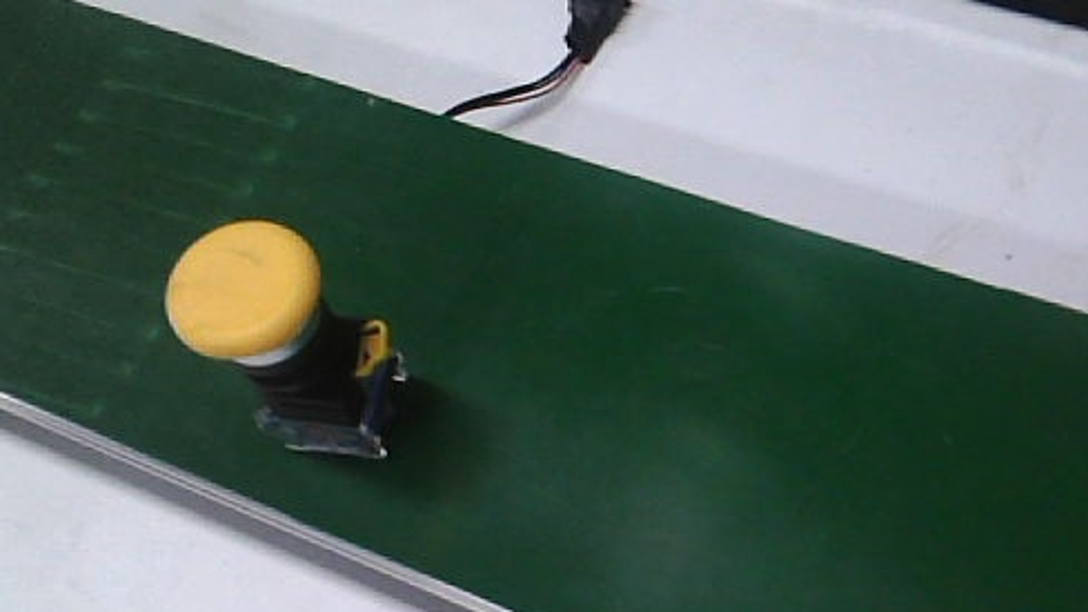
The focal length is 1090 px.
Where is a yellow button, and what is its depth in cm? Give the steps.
Pixel: (243, 290)
Edge pixels: (167, 289), (319, 289)
Apparent span = 319 - 167 = 152 px
True span: about 3.4 cm
Depth = focal length * true span / apparent span = 1090 * 3.4 / 152 = 24.4 cm
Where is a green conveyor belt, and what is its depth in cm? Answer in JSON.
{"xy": [762, 457], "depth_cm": 31.6}
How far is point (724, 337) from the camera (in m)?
0.33
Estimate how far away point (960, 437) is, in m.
0.31
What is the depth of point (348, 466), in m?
0.33
